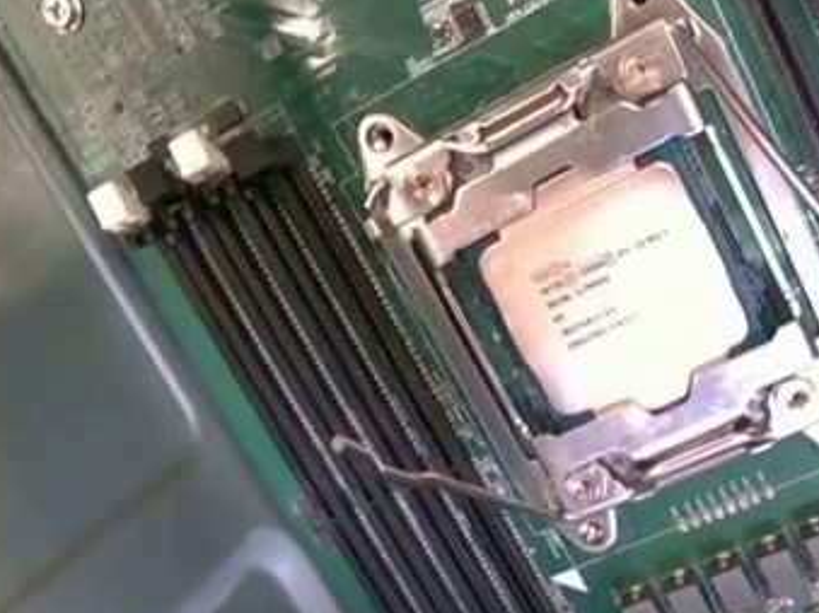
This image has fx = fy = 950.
### I'm wondering whether the cpu at x=612, y=293 is less wide than 1 inch.
No.

### I'd like the distance from the camera to the cpu at x=612, y=293. No need to be exact.
7 inches.

